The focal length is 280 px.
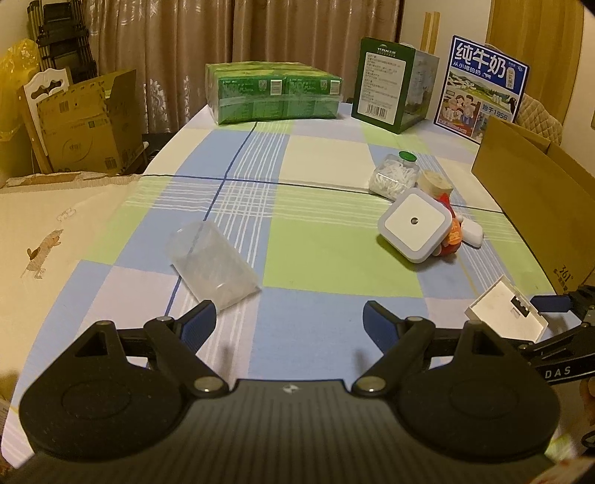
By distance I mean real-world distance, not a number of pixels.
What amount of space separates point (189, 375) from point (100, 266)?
23.2cm

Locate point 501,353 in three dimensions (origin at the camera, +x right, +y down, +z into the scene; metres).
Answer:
(0.066, 0.036, 0.063)

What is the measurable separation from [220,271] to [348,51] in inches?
56.96

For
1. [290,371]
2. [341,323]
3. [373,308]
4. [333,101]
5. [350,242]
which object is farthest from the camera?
[333,101]

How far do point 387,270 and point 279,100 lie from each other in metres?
0.408

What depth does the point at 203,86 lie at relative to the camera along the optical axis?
4.547ft

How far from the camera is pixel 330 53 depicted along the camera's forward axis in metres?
1.251

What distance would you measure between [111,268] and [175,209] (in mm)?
108

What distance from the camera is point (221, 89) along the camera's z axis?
451 millimetres

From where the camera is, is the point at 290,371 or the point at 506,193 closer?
the point at 290,371

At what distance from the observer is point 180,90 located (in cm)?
138.7

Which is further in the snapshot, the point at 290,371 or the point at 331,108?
the point at 331,108

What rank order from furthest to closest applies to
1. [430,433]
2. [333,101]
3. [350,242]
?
1. [333,101]
2. [350,242]
3. [430,433]

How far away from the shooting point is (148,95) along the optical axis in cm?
137.6

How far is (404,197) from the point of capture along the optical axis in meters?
0.276

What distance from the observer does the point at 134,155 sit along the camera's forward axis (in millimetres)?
1052

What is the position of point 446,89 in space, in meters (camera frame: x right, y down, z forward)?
(0.430, -0.406, 0.603)

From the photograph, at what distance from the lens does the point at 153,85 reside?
133.4cm

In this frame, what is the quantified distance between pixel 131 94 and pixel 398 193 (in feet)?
3.716

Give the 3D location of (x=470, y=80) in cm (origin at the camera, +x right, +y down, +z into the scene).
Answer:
(47.9, -41.8, 54.0)

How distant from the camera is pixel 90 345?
69 mm

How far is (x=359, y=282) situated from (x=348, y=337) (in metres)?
0.059

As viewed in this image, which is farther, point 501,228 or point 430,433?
point 501,228
